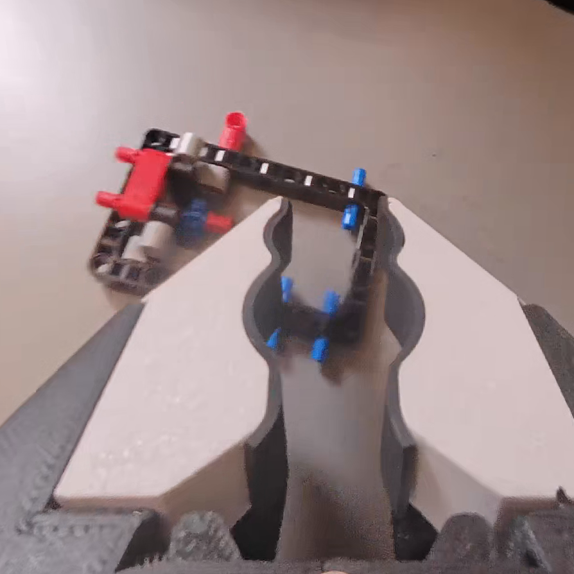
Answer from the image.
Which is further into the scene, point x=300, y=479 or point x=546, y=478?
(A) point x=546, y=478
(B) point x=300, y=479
B

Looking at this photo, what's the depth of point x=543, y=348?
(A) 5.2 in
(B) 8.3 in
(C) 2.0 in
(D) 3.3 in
D

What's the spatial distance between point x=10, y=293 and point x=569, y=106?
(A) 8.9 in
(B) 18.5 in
A

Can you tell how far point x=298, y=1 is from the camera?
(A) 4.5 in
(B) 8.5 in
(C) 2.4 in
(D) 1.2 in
B

